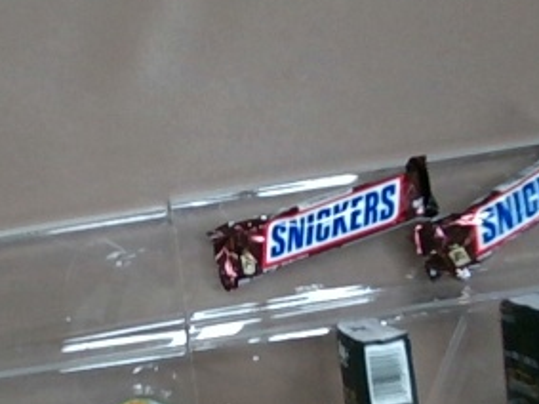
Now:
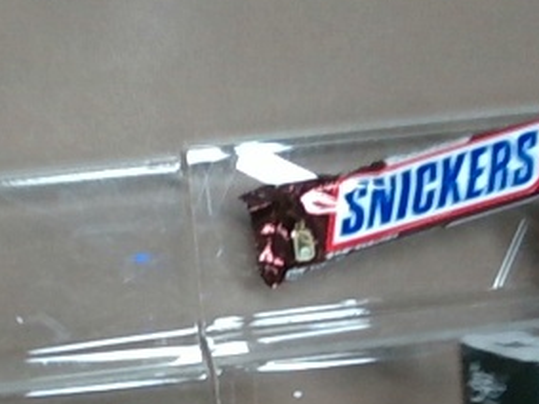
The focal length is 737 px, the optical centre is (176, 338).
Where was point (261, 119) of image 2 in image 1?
[223, 174]
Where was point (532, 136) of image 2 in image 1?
[392, 187]
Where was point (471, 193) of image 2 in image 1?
[353, 226]
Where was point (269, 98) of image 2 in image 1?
[227, 160]
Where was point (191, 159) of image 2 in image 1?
[174, 208]
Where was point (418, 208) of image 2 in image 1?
[319, 237]
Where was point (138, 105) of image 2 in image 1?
[139, 171]
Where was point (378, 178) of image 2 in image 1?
[292, 219]
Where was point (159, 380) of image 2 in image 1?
[158, 356]
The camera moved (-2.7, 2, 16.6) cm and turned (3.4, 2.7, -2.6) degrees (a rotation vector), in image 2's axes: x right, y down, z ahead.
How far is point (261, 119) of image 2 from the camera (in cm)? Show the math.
Same point in image 1: (223, 174)
Lens distortion: small
With the camera's turn undone = (223, 174) rotated by (-3.4, -2.7, 2.6) degrees = (194, 221)
Disparity in y = 221 − 119 = 102 px
Pixels from centre = 221 − 338 = -117 px
Depth = (focal length × move down − pixels from centre × move ahead) / disparity = (737 × 2 − (-117) × 16.6) / 102 = (1474 − (-1942.2)) / 102 = 3416.2 / 102 = 33.5 cm
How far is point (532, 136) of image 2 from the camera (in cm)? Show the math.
Same point in image 1: (392, 187)
Lens distortion: small
With the camera's turn undone = (392, 187) rotated by (-3.4, -2.7, 2.6) degrees = (358, 243)
Disparity in x = 358 − 532 = -174 px
Pixels from centre = 358 − 176 = 182 px
Depth = (focal length × move right − pixels from centre × move ahead) / disparity = (737 × (-2.7) − 182 × 16.6) / (-174) = (-1989.9 − 3021.2) / (-174) = -5011.1 / (-174) = 28.8 cm
